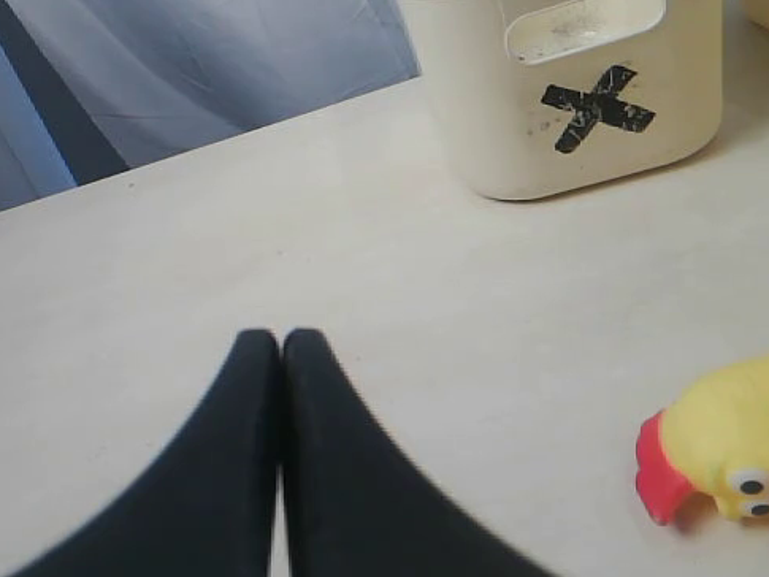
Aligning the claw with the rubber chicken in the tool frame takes 148 mm to the right and 108 mm down.
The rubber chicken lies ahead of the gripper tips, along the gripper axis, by 118 mm.
